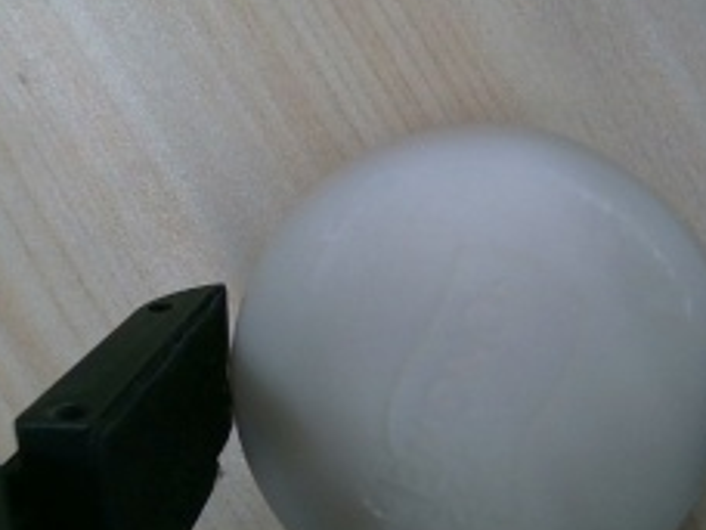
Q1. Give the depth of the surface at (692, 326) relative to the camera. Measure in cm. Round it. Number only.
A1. 8

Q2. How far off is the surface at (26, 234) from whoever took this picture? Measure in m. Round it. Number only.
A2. 0.12

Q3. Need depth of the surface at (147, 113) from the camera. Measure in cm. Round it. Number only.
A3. 12

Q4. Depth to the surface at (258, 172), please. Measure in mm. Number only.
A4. 118

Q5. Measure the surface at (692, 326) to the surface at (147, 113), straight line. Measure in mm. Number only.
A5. 92

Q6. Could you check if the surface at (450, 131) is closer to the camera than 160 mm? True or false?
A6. True

